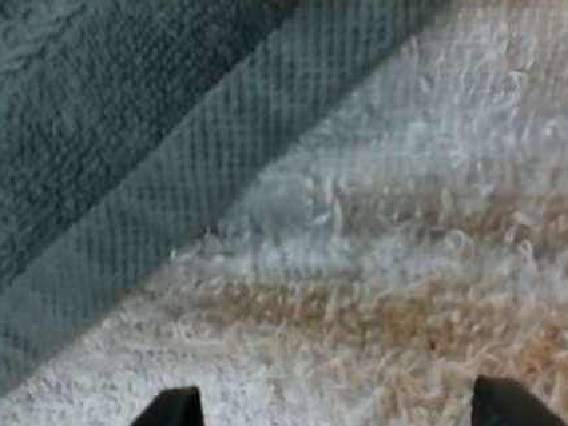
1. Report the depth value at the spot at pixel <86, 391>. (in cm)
19.0 cm
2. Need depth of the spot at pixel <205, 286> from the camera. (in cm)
18.1 cm
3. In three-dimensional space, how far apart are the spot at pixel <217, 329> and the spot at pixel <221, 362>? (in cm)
0.7 cm
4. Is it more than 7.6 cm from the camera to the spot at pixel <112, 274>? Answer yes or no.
yes
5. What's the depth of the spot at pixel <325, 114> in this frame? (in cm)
17.3 cm
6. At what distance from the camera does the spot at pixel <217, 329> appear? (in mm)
180 mm
